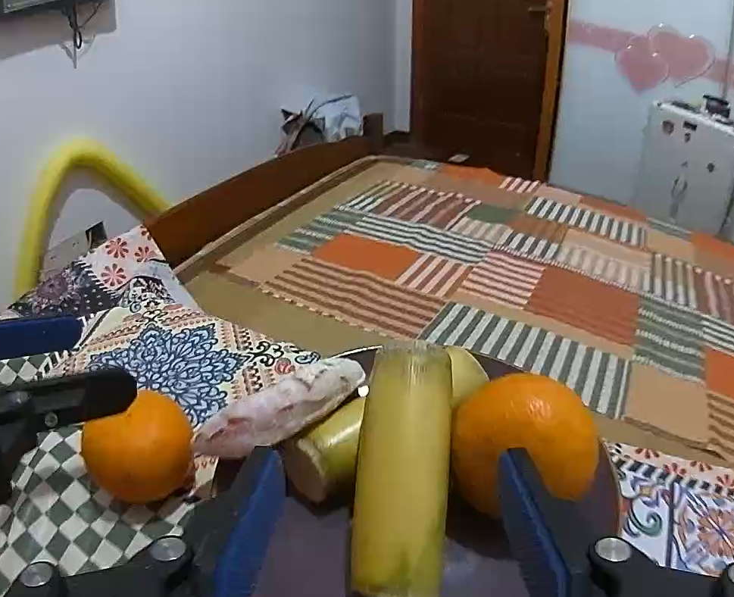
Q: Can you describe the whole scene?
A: A gripper with blue-lined fingers reaches over a dark round plate holding an orange fruit, yellowish cylindrical pieces and a pale, whitish item, with another orange fruit to the left. Beyond it is a wooden-framed surface covered with a patchwork-patterned cloth. In the background are a brown door, a white cabinet and a pale wall with pink heart decorations.
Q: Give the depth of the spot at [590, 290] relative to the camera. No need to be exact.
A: about 0.7 metres
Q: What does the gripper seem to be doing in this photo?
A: Picking up or placing items on a plate
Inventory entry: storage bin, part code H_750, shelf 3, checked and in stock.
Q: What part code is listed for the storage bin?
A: H_750
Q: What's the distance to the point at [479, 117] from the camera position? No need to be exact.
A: about 2.5 metres
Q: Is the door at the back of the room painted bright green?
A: No, the door is dark brown.
